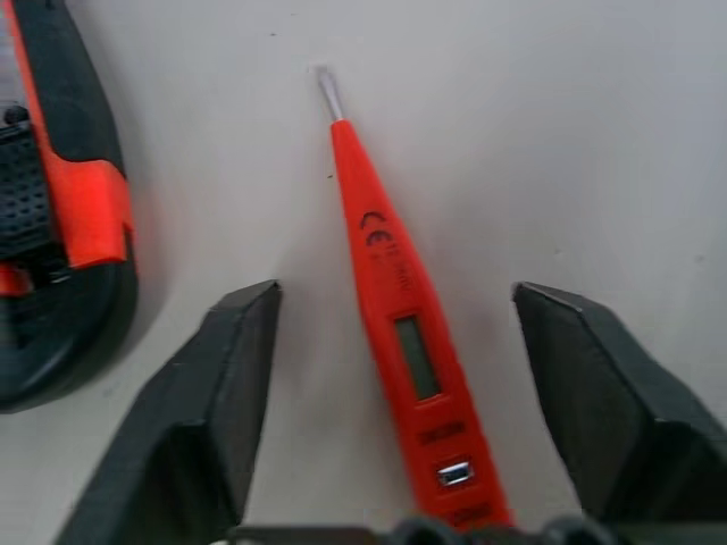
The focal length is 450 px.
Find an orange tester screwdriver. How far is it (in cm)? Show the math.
Pixel: (398, 312)
Edges: (361, 315), (435, 291)
Size in the image = √((435 - 361)² + (315 - 291)²) = 78 px
Physical size ≈ 1.7 cm
Distance = focal length · physical size / size in the image = 450 · 1.7 / 78 = 9.8 cm
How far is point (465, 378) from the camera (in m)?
0.094
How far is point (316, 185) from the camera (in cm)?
10.9
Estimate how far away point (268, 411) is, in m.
0.097
